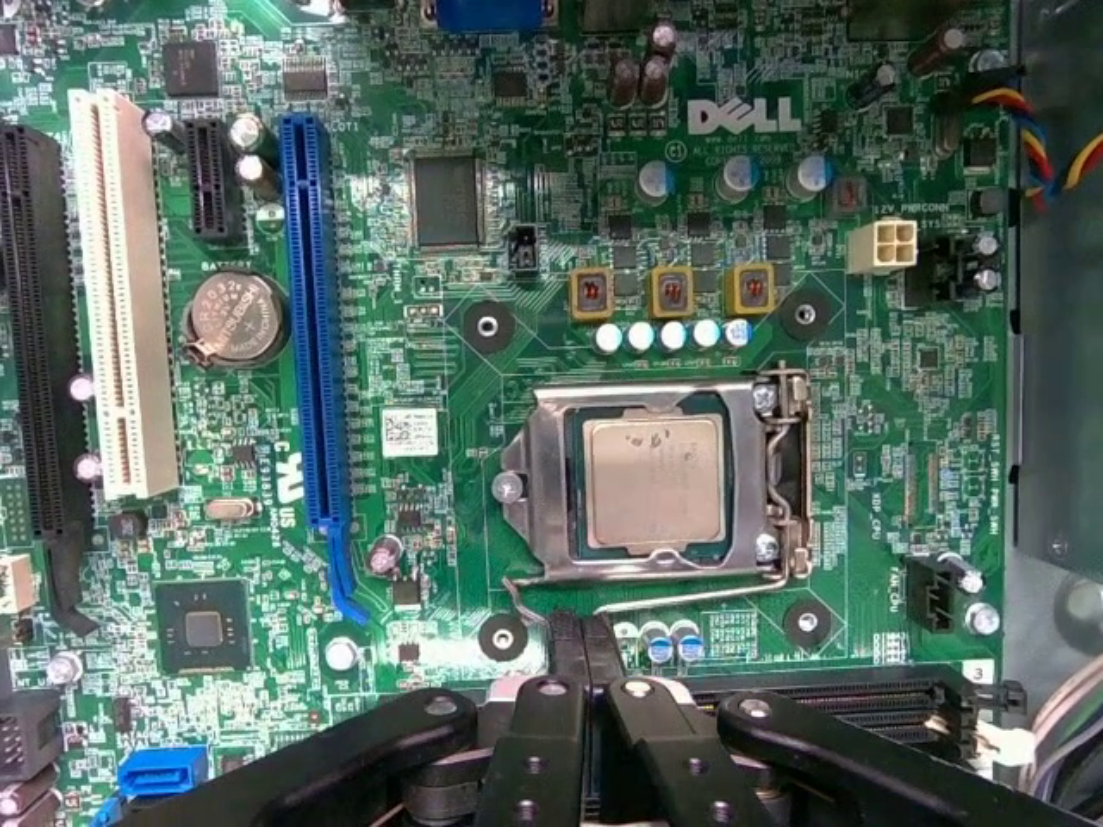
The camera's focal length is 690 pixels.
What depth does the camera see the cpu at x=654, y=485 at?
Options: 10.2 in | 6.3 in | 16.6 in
6.3 in
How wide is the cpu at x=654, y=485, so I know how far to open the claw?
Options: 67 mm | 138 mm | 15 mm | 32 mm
32 mm
